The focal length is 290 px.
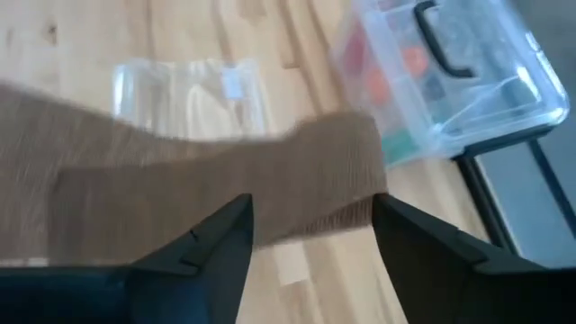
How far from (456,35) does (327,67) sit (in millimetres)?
193

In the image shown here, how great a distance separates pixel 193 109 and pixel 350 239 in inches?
11.06

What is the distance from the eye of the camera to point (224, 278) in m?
0.071

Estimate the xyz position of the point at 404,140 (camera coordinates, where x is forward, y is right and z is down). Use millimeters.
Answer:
(364, 147, -25)

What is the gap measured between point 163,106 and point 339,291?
34.1 cm

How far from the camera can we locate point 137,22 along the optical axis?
0.438m

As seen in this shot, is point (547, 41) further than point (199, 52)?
Yes

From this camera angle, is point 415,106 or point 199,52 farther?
point 199,52

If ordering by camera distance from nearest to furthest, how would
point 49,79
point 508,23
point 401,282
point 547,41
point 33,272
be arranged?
point 33,272
point 401,282
point 508,23
point 49,79
point 547,41

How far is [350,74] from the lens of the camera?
45.3 cm

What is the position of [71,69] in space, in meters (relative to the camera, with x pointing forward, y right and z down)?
(0.399, -0.297, -0.126)

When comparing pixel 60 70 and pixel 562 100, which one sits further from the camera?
pixel 60 70

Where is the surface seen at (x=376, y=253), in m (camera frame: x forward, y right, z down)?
(0.392, 0.121, 0.124)

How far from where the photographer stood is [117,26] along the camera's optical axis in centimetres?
43.0

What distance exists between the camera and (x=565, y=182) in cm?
141.1

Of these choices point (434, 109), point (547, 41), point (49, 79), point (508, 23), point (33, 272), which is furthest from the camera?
point (547, 41)

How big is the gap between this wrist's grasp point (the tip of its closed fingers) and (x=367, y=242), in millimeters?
315

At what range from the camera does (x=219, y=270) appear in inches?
2.63

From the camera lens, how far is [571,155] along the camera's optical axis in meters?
1.469

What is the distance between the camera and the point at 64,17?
1.380 ft

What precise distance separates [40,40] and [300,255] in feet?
1.521

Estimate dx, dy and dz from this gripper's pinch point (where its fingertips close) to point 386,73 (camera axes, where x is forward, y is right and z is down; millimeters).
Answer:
(194, 93, -110)

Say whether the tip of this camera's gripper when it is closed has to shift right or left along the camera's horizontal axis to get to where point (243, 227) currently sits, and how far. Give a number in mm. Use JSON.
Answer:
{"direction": "left", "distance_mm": 23}

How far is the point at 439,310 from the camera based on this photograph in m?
0.068

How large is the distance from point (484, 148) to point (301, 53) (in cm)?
29.7

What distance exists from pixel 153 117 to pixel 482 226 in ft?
1.641

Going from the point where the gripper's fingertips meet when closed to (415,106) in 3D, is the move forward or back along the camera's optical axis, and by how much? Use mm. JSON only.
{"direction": "forward", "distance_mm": 178}
